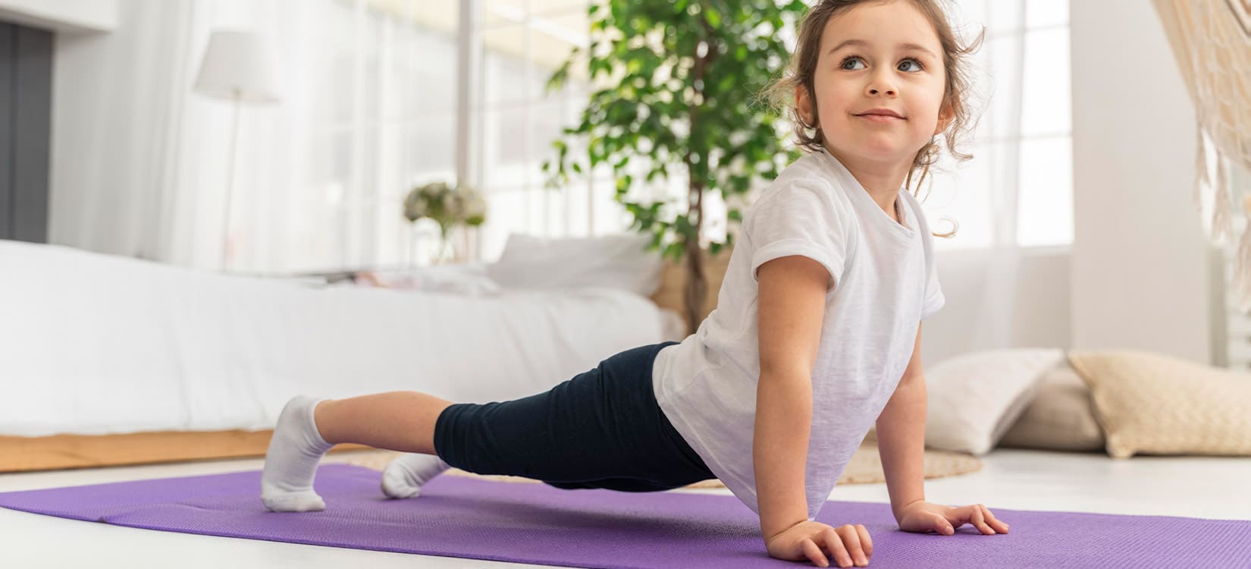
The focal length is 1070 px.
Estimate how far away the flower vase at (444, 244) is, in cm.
426.6
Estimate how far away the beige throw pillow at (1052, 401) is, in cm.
259.0
